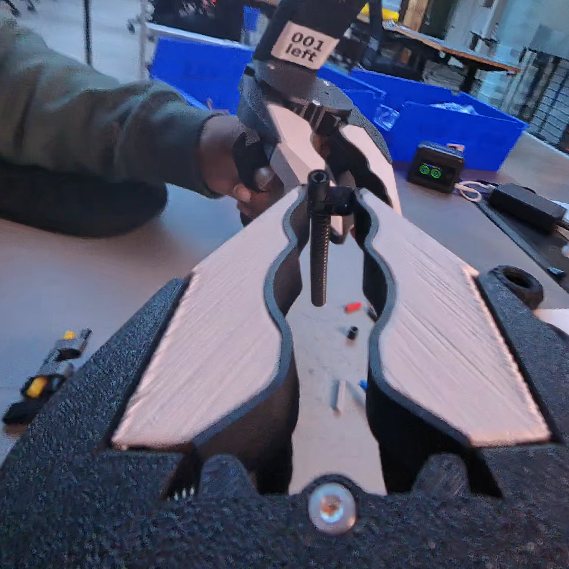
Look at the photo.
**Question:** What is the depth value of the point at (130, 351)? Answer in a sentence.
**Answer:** The depth is 8.3 cm.

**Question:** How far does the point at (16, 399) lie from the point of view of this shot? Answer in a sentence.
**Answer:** It's about 25.0 cm away.

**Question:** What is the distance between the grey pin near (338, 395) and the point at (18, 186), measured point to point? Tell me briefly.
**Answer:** Roughly 31.2 cm in a straight line.

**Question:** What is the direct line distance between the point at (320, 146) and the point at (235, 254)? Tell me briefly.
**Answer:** Somewhere around 20.2 cm.

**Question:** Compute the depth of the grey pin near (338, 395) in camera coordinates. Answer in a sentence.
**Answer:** Its depth is about 28.2 cm.

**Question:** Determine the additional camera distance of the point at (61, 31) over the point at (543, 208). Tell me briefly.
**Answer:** Estimated 310.6 cm.

